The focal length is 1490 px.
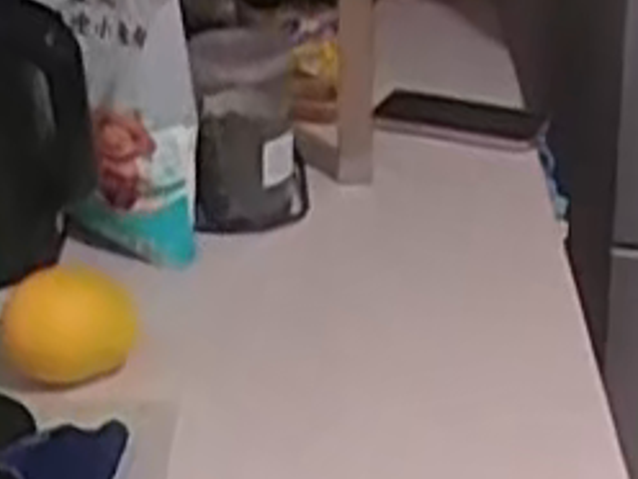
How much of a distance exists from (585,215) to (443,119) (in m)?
0.170

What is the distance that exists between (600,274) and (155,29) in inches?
19.81

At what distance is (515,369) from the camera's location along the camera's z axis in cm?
116.1

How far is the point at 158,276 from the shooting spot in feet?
3.691

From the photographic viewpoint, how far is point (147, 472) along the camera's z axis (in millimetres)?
944

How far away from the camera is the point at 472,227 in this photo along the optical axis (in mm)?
1189

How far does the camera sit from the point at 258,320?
3.789ft

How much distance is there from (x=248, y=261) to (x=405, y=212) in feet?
0.443

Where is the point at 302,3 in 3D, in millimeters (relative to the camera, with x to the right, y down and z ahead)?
(-14, -203, 1280)

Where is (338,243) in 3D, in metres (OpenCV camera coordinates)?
(0.015, 0.003, 1.177)

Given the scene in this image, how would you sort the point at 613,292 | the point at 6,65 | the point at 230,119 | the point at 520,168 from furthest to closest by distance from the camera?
the point at 613,292 > the point at 520,168 > the point at 230,119 > the point at 6,65

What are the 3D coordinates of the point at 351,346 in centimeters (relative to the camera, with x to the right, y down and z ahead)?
(2.5, 8.3, 116.1)

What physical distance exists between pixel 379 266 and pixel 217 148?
0.158 metres

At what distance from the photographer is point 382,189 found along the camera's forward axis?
121.3 cm

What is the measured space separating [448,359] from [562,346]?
9.1cm

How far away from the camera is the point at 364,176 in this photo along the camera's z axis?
1227mm

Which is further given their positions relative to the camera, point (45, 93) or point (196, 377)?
point (196, 377)

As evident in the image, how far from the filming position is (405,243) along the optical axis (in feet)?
3.862

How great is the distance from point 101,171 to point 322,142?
21.8 cm

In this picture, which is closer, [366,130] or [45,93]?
[45,93]

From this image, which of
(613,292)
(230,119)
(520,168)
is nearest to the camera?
(230,119)

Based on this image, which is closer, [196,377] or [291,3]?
[196,377]

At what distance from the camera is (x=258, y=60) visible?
113.1cm
